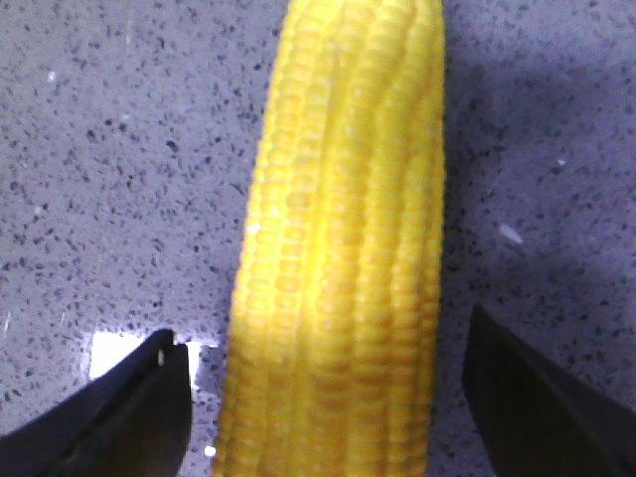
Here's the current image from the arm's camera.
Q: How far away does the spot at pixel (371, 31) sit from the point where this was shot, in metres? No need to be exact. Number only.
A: 0.11
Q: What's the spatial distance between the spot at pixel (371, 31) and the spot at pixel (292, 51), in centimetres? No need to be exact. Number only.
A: 2
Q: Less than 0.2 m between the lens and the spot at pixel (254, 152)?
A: Yes.
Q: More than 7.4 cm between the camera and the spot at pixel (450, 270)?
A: Yes.
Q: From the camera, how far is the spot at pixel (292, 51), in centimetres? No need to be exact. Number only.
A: 12
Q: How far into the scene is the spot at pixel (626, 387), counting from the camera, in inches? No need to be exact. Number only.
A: 6
